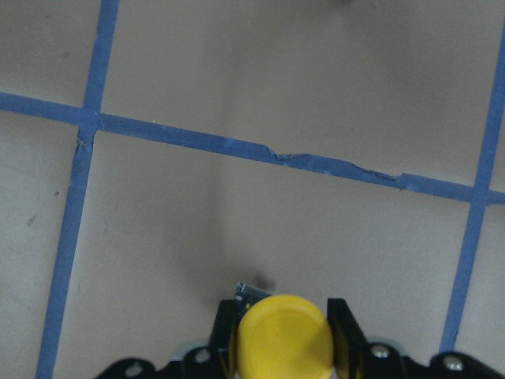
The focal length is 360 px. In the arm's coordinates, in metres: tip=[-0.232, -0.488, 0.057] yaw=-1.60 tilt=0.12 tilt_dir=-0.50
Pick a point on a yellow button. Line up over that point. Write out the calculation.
Yellow button: at (285, 343)
Spot straight below the gripper: (281, 324)
Offset right in the picture ≈ -0.001 m
Offset up in the picture ≈ -0.002 m
Picture right, in the arm's axes = (cos(yaw), sin(yaw)) = (cos(-1.60), sin(-1.60)) = (-0.029, -1.000)
Picture up, in the arm's axes = (-sin(yaw), cos(yaw)) = (1.000, -0.029)
Move = offset right · picture right + offset up · picture up = -0.001 · (-0.029, -1.000) + (-0.002) · (1.000, -0.029) = (-0.002, 0.001) m
New position = tip + move = (-0.232, -0.488) + (-0.002, 0.001) = (-0.234, -0.487) m
Length of the move = √((-0.002)² + 0.001²) = 0.002 m
Lined up already (within 0.02 m)? 0.002 < 0.02, so yes
